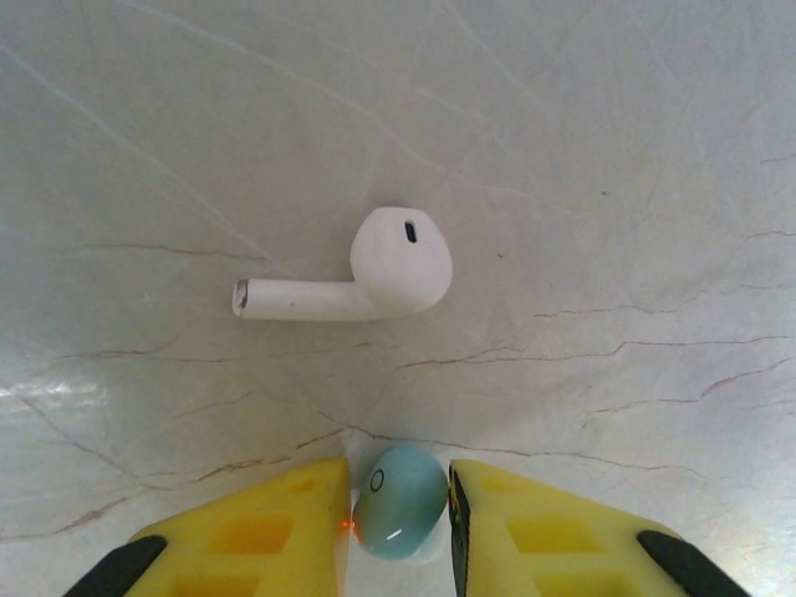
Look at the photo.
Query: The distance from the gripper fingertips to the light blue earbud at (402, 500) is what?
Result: Estimated at 6mm.
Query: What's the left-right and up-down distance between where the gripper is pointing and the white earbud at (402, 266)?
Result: Move 0mm right and 45mm up.
